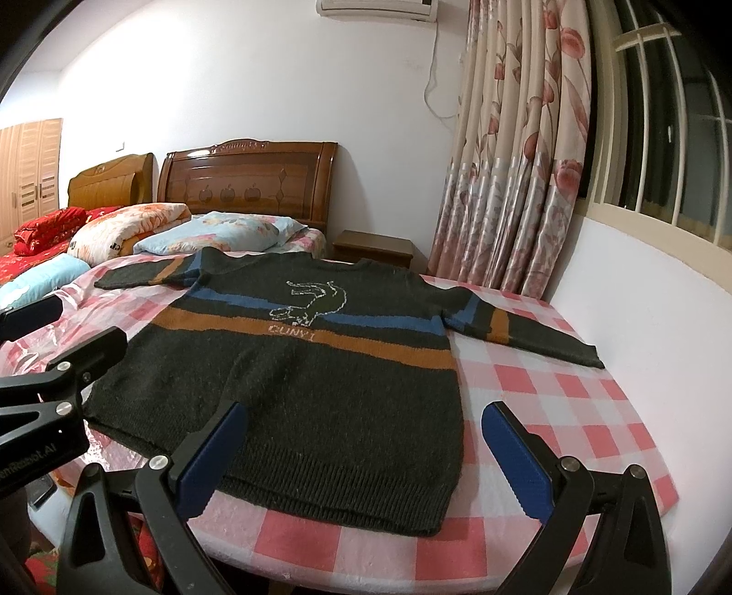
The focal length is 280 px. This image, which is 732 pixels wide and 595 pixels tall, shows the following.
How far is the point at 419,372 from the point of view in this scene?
0.318 meters

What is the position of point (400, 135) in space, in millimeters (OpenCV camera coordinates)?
(215, -1161, 1501)

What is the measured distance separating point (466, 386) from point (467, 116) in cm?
146.8

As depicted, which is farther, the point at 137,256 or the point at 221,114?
the point at 221,114

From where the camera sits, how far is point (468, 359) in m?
0.354

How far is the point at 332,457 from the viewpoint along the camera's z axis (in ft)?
0.686

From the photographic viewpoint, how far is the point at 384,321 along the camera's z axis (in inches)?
16.04

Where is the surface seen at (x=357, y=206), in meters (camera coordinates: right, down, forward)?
(-0.054, -0.754, 1.785)

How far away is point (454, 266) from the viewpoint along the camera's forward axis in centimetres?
133.2

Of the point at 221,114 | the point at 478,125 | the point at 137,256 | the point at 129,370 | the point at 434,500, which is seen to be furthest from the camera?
the point at 221,114

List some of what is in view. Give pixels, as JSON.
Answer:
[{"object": "white wall", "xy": [663, 330]}]

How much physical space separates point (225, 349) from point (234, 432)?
0.243 metres

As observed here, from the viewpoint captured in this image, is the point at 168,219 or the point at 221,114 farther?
the point at 221,114

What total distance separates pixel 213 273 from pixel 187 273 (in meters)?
0.054

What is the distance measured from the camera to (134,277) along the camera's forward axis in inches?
17.02

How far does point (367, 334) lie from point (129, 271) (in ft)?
1.786

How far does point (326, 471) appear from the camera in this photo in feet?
0.645

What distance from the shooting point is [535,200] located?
1.802 feet
